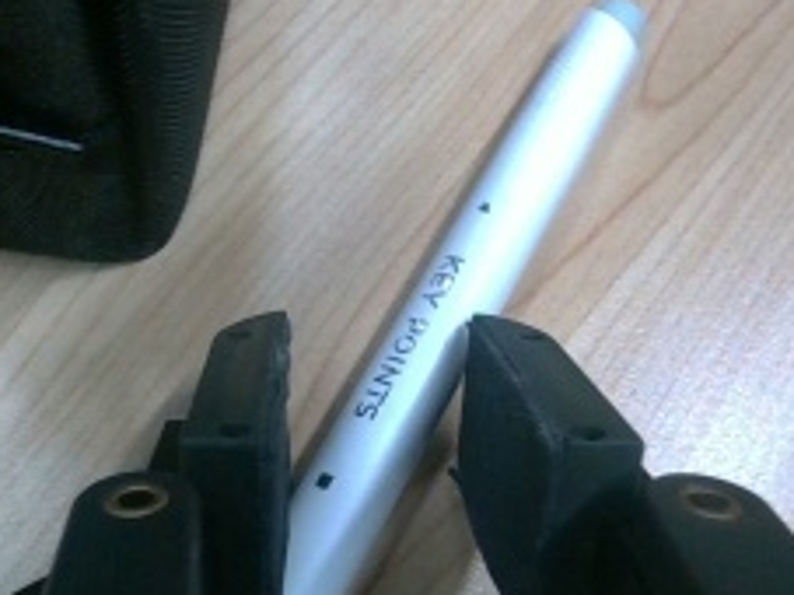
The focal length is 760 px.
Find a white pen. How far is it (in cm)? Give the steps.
Position in the image: (477, 281)
Edges: (366, 359), (446, 401)
Size in pixels = sqrt((446 - 366)^2 + (401 - 359)^2) = 90 px
Physical size: about 1.2 cm
Depth = focal length * physical size / size in pixels = 760 * 1.2 / 90 = 10.1 cm
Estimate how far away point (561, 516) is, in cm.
7.2
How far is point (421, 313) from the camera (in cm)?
9.9
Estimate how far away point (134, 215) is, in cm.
10.9
